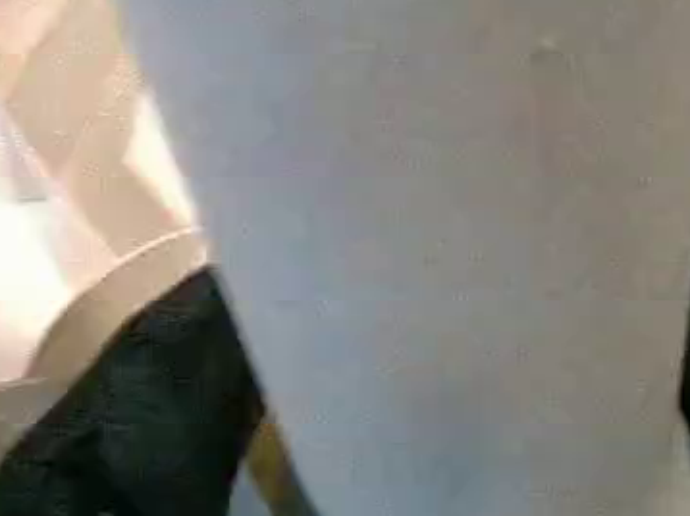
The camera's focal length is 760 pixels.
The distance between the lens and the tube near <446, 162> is 4.8 centimetres.
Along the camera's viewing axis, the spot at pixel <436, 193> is 4.9 centimetres out.
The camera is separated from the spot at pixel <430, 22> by 4.3 centimetres.
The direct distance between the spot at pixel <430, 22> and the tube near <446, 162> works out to 0.9 centimetres.
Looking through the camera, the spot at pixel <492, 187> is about 4.9 centimetres away.
